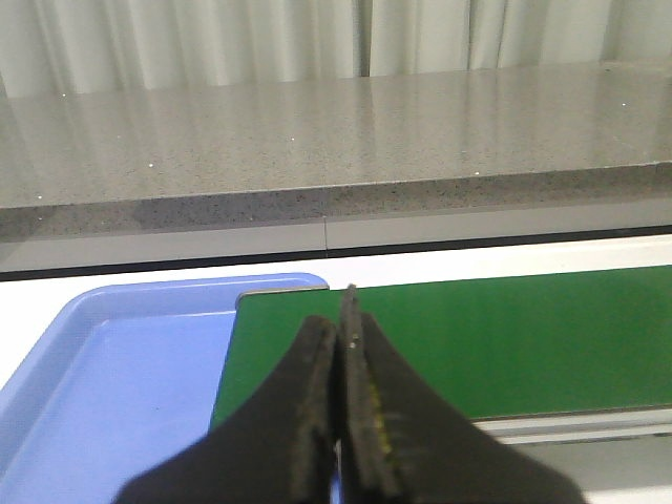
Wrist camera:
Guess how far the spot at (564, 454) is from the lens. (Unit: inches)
The camera is 13.2in from the spot at (564, 454).
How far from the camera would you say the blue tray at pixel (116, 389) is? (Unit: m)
0.423m, roughly.
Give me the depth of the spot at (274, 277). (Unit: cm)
Depth: 50.6cm.
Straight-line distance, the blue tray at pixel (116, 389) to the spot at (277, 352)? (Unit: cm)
About 15.8cm.
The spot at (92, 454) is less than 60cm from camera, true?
yes
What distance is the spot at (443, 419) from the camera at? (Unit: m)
Approximately 0.071m.
